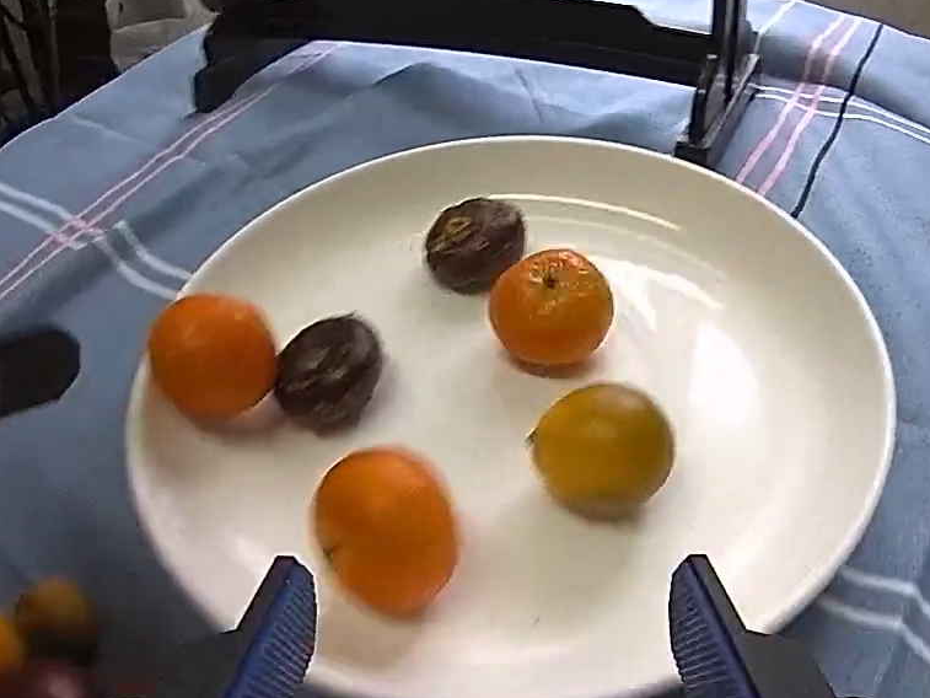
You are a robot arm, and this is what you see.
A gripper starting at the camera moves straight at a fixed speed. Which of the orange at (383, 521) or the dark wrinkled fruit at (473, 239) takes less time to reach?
The orange.
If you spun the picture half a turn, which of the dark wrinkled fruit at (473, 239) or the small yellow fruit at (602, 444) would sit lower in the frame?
The dark wrinkled fruit.
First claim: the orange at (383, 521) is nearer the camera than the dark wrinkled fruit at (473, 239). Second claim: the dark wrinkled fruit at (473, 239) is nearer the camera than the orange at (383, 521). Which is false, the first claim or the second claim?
The second claim.
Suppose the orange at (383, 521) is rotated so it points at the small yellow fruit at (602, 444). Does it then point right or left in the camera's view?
Right.
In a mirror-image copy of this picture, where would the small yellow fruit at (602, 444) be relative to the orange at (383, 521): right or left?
Left.
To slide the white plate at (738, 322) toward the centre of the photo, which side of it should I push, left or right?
Right.
